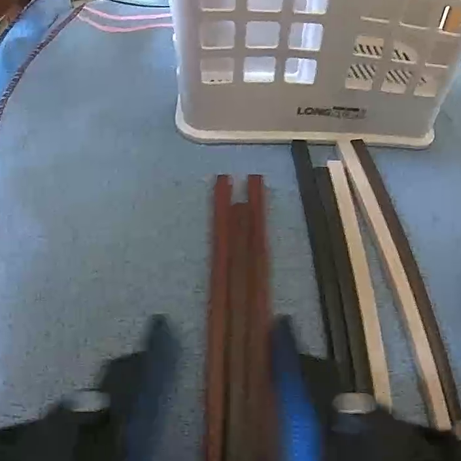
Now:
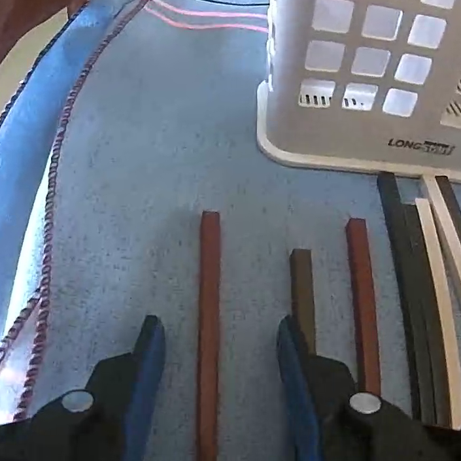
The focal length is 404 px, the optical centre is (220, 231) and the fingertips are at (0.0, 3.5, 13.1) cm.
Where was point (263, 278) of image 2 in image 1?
[177, 250]
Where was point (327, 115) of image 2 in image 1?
[231, 90]
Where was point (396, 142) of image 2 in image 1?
[305, 110]
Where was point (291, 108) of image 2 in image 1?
[196, 87]
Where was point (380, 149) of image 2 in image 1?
[290, 119]
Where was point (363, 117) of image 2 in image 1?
[266, 89]
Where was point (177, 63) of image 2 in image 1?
[106, 63]
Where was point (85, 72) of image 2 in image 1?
[18, 75]
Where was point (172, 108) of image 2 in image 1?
[99, 103]
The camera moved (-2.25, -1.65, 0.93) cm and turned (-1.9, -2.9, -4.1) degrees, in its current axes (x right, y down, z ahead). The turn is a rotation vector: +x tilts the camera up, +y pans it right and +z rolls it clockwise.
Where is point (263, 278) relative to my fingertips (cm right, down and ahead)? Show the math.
In image 1: (177, 250)
Lens distortion: small
Without the rotation = (177, 250) rotated by (1.9, 2.9, 4.1) degrees = (197, 234)
Disparity in x = 197 - 263 = -66 px
Pixels from centre = 197 - 220 = -23 px
Depth = (focal length * move right - pixels from centre * move ahead) / disparity = (404 * (-2.25) - (-23) * 0.93) / (-66) = (-909 - (-21.39)) / (-66) = -887.61 / (-66) = 13.4 cm
Right of the camera = (x - centre x) * depth / focal length = (263 - 220) * 13.4 / 404 = 1.4 cm
Down from the camera = (y - centre y) * depth / focal length = (278 - 231) * 13.4 / 404 = 1.6 cm
From the fingertips = (right, down, depth) - fingertips = (1.4, 1.6, 13.4) - (0.0, 3.5, 13.1) = (1.4, -1.9, 0.3) cm
Is that point where the fingertips would close? maybe
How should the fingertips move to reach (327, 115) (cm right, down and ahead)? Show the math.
In image 1: (231, 90)
Lens distortion: small
Without the rotation = (231, 90) rotated by (1.9, 2.9, 4.1) degrees = (262, 76)
Disparity in x = 262 - 327 = -65 px
Pixels from centre = 262 - 220 = 42 px
Depth = (focal length * move right - pixels from centre * move ahead) / disparity = (404 * (-2.25) - 42 * 0.93) / (-65) = (-909 - 39.06) / (-65) = -948.06 / (-65) = 14.6 cm
Right of the camera ~ 4.1 cm
Down from the camera ~ -4.4 cm
From the fingertips = (right, down, depth) - fingertips = (4.1, -4.4, 14.6) - (0.0, 3.5, 13.1) = (4.1, -7.9, 1.5) cm
Is that point where the fingertips would close? no
